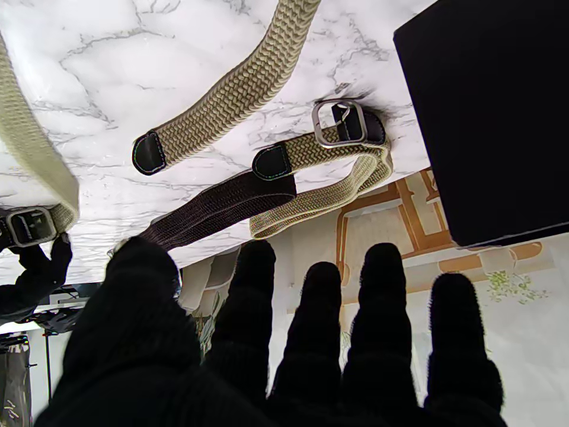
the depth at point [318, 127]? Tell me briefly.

In this image, the depth of point [318, 127] is roughly 27.2 cm.

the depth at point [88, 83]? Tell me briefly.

In this image, the depth of point [88, 83] is roughly 21.5 cm.

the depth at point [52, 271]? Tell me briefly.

In this image, the depth of point [52, 271] is roughly 38.8 cm.

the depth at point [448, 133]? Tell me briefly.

In this image, the depth of point [448, 133] is roughly 18.5 cm.

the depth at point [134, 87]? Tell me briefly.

In this image, the depth of point [134, 87] is roughly 22.5 cm.

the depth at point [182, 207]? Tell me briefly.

In this image, the depth of point [182, 207] is roughly 45.8 cm.

